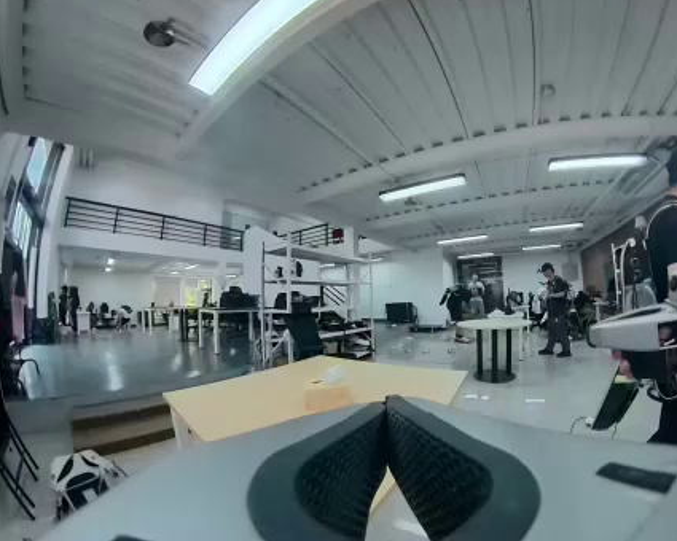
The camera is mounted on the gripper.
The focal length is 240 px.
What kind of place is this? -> It's a large, bright indoor workspace with white walls and a shiny floor.
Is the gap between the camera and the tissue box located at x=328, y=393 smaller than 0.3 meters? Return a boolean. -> False
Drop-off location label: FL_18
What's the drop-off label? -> The drop-off label is FL_18.
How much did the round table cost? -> Can't tell from the photo.
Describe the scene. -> A gripper with two dark textured fingers is in the foreground, in front of a light wooden table. Beyond it are metal shelves, desks, a round white table and a few people in a large white room. Long ceiling lights hang overhead, and a railing runs along an upper level on the left.
